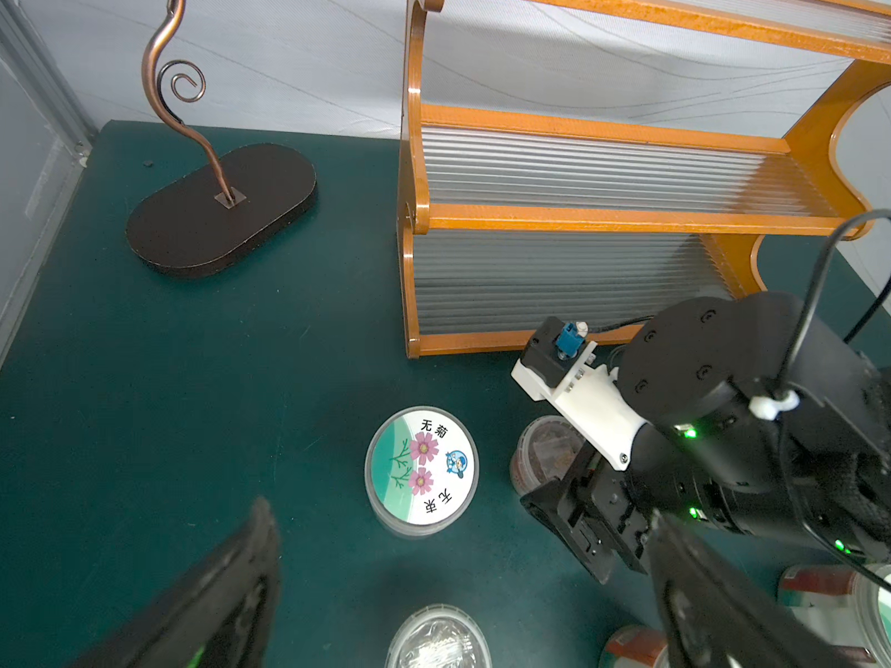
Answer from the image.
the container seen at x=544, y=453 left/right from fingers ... right: 7 centimetres
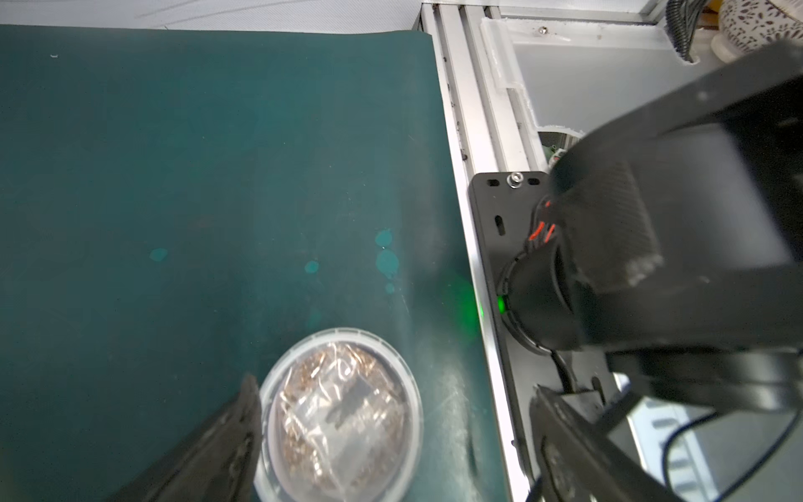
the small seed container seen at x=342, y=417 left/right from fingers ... left: 2 centimetres
